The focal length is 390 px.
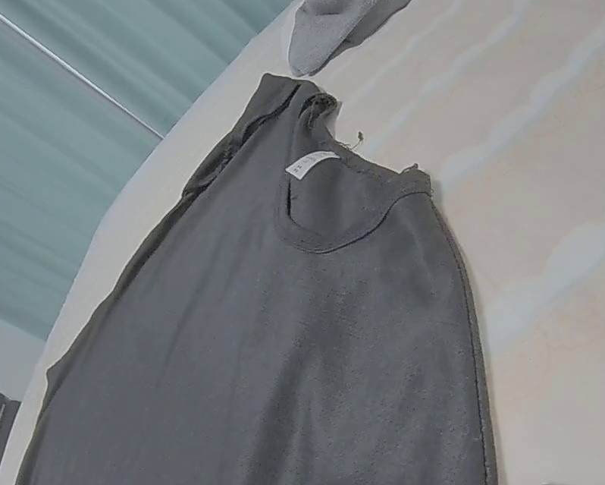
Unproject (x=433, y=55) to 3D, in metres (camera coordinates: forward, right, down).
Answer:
(0.252, 0.087, -0.130)

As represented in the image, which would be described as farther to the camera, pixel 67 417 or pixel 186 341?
pixel 67 417

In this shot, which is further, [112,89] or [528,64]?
[112,89]

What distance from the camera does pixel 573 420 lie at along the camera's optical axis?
0.081m

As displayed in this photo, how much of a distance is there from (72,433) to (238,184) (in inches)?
12.31

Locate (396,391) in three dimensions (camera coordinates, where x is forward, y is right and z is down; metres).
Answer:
(0.121, 0.031, 0.049)

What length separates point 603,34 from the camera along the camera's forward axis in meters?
0.148

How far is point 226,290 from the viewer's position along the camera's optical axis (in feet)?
0.860

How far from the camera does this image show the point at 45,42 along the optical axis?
1.392 metres

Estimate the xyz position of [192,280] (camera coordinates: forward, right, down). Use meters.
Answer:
(0.321, -0.091, 0.030)

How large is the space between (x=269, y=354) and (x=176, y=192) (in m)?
0.454

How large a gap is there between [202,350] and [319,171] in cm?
13.4

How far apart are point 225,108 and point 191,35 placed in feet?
3.249

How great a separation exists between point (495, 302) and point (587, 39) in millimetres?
146

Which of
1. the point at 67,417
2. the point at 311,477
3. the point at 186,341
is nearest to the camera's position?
the point at 311,477

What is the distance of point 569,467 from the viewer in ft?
0.245

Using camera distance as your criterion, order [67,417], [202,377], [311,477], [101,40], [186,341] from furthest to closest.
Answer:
[101,40] → [67,417] → [186,341] → [202,377] → [311,477]

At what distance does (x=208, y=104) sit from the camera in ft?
3.141

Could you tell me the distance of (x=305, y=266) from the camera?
0.207 m

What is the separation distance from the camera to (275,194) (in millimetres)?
293

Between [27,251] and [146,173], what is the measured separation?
1.346 metres

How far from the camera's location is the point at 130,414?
0.905 feet

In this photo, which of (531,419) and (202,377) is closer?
(531,419)
